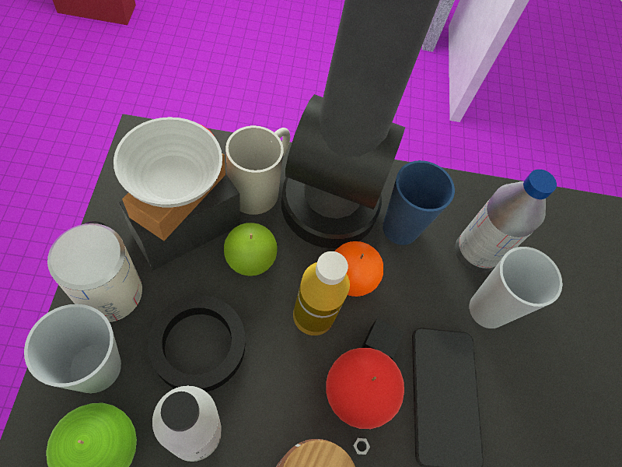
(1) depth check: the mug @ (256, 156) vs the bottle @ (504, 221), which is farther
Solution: mug
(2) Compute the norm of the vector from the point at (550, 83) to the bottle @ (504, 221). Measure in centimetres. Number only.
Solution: 188.7
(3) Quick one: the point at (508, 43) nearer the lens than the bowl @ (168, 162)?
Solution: no
